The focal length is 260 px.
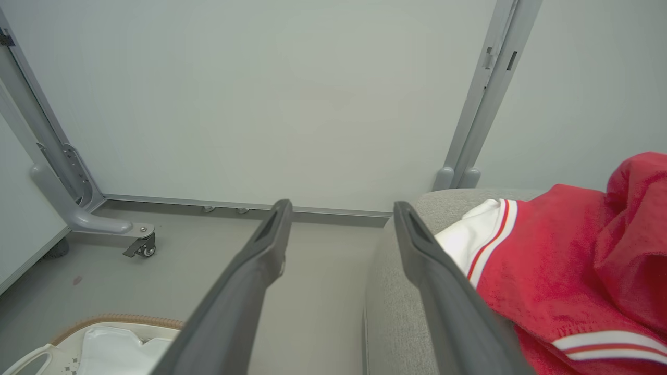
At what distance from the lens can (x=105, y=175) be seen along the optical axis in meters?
0.672

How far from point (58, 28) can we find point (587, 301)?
34.19 inches

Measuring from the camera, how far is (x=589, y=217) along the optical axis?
0.629 ft

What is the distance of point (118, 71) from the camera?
51.6cm

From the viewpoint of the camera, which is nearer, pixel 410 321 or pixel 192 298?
pixel 410 321

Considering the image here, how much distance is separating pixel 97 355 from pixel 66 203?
403mm

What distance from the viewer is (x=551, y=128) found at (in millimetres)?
548

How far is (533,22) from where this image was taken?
0.441 meters

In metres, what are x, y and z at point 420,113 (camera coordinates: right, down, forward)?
(0.187, -0.158, 0.547)

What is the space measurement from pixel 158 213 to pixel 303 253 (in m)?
0.479

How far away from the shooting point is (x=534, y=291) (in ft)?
0.574

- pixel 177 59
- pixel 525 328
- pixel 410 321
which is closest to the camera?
pixel 525 328

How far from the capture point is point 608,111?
1.689 feet

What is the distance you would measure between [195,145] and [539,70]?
2.488 ft

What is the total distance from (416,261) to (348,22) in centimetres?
49.5

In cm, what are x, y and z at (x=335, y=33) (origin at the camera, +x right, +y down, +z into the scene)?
(0.5, -28.5, 46.7)

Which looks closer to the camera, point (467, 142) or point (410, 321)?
point (410, 321)

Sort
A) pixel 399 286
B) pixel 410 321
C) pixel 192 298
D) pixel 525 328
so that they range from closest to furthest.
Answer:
pixel 525 328
pixel 410 321
pixel 399 286
pixel 192 298

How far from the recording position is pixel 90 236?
0.684m

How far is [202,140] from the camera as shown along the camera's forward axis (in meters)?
0.603

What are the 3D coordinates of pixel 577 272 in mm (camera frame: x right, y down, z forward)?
(174, 61, 175)

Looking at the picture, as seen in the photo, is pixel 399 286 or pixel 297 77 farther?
pixel 297 77

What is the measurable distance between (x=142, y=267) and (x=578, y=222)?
0.807 m
